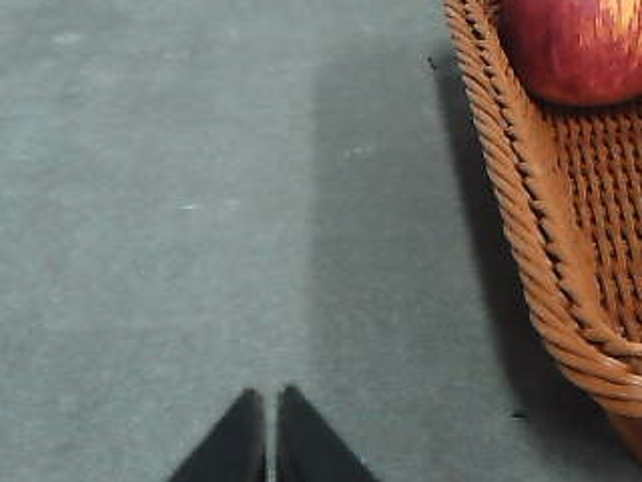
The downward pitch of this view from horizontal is 36°.
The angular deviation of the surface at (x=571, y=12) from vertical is 27°.
